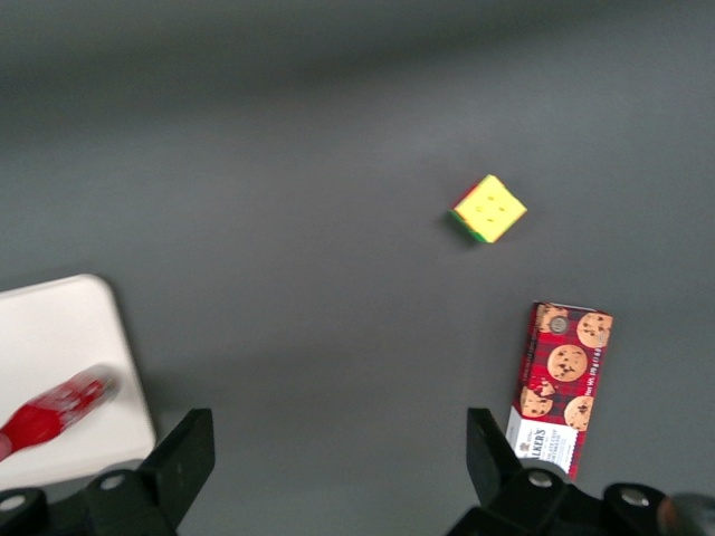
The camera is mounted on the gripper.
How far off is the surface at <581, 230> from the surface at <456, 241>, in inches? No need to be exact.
approximately 6 inches
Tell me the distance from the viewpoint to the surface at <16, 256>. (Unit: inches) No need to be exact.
approximately 22 inches
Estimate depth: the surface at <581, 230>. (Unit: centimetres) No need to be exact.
approximately 54 centimetres
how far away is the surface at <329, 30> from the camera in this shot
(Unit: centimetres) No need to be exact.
approximately 52 centimetres
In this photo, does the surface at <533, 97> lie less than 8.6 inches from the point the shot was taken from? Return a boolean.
false
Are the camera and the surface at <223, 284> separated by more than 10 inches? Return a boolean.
true
